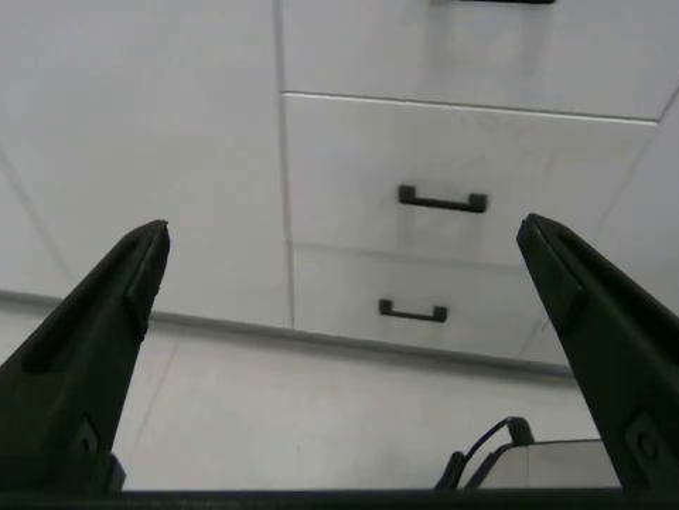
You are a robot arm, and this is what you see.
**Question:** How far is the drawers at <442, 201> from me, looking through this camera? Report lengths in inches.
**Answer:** Estimated at 20.5 inches.

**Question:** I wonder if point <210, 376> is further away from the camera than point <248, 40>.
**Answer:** Yes.

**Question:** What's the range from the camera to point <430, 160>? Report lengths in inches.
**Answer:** Point <430, 160> sits about 19.9 inches away.

